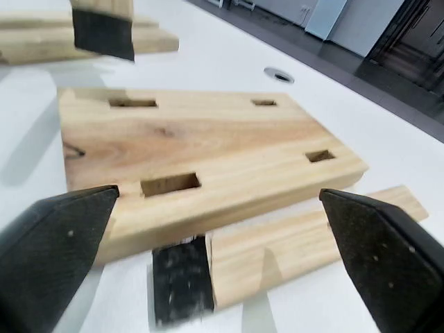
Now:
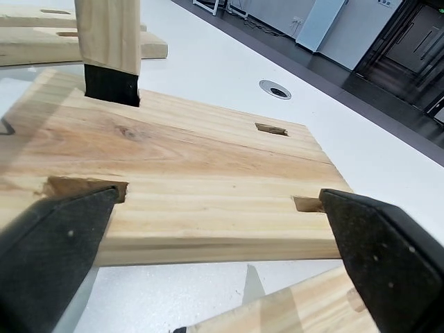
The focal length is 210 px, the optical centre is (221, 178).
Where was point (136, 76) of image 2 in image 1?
moved
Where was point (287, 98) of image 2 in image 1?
[291, 82]
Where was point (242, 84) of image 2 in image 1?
[247, 72]
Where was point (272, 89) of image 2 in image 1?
[276, 76]
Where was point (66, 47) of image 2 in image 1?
hidden
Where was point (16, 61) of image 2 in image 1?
[53, 57]
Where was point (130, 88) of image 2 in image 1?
moved
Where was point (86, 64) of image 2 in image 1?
moved
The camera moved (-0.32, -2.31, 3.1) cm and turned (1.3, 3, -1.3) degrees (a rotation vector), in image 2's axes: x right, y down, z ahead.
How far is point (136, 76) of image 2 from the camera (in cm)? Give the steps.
Same point in image 1: it moved, so can't triangulate
Estimated depth ≈ 15.1 cm
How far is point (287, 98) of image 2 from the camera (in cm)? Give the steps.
Same point in image 1: (291, 82)
Lens distortion: small
Without the rotation = (291, 82) rotated by (-1.3, -3, 1.3) degrees = (280, 91)
Shift in x = 280 - 287 = -7 px, too small to triangulate
Estimated depth ≈ 34.4 cm
